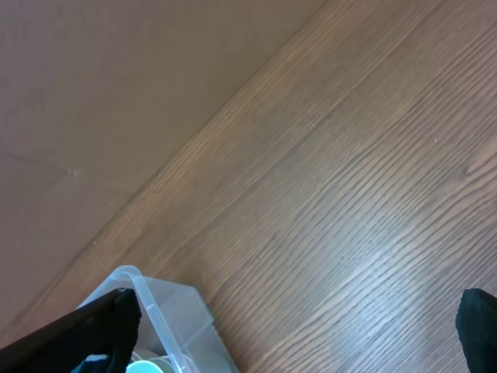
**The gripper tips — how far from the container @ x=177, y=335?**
~0.344 metres

